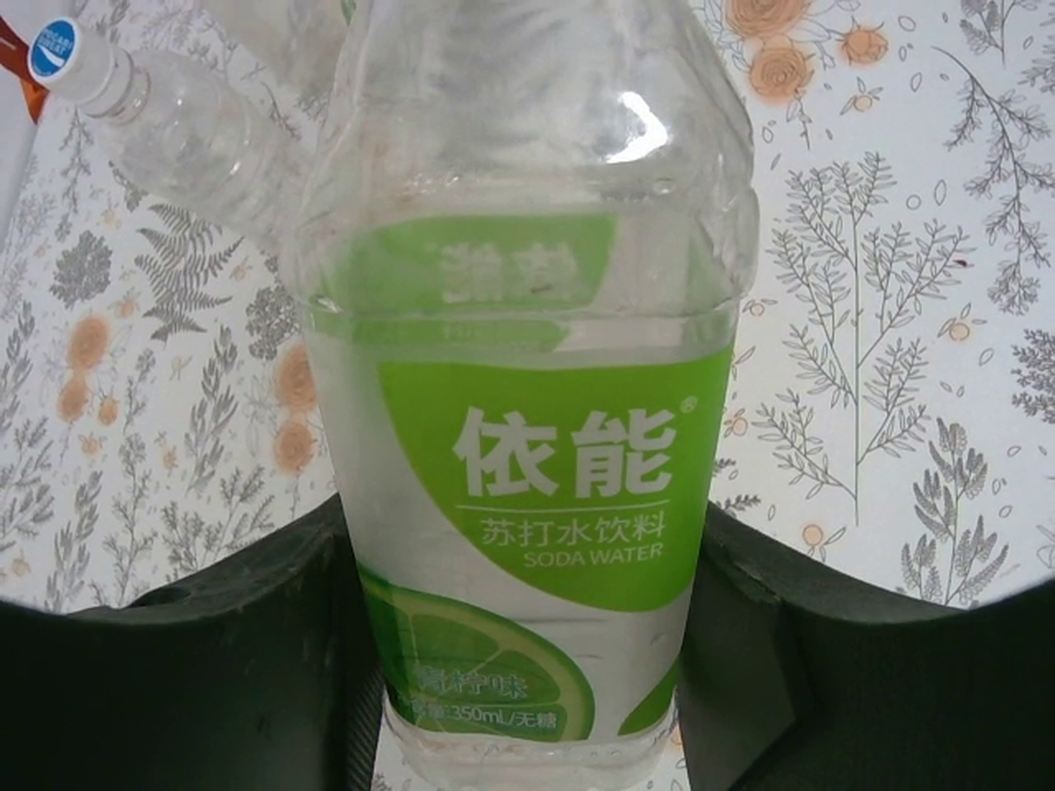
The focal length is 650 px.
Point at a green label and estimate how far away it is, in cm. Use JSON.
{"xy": [569, 473], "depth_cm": 7.7}
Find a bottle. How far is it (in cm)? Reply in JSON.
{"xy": [518, 262], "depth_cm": 6.8}
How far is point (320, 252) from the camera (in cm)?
7.2
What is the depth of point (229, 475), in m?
0.396
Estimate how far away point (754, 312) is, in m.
0.305
